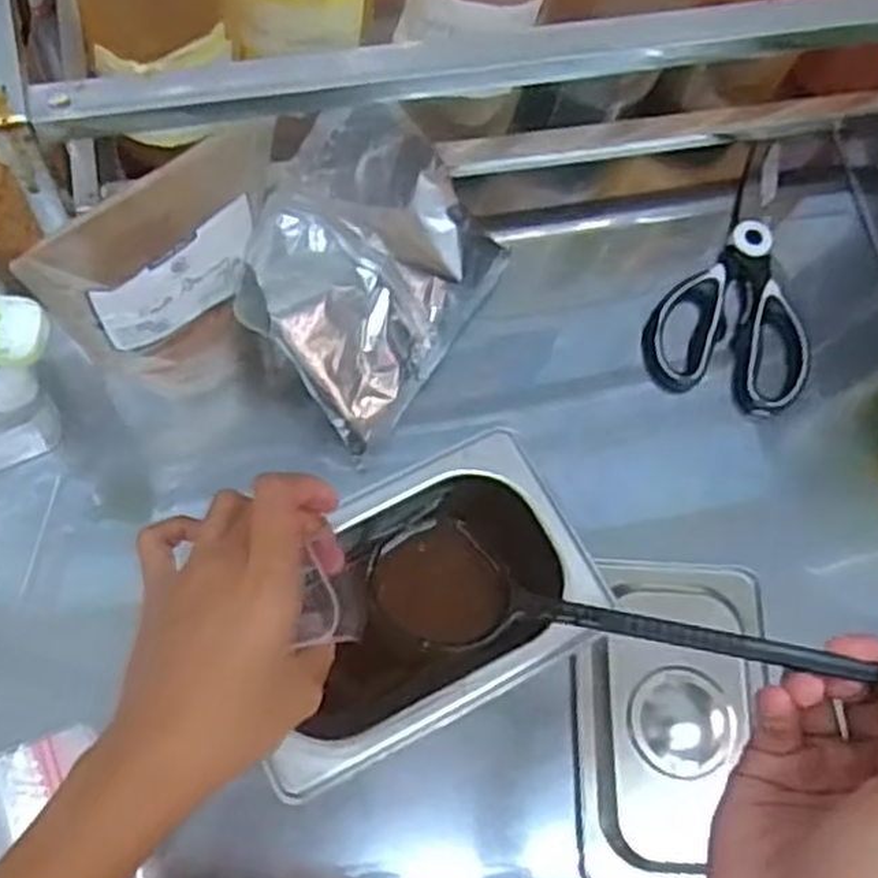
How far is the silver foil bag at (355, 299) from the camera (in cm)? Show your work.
Opposite edges: (273, 168), (439, 364)
True size ≈ 14.7 cm
Size in the image = √((439 - 273)² + (364 - 168)²) = 257 px
Focal length ≈ 900 px
Distance = focal length × true size / size in the image = 900 × 14.7 / 257 = 51.5 cm
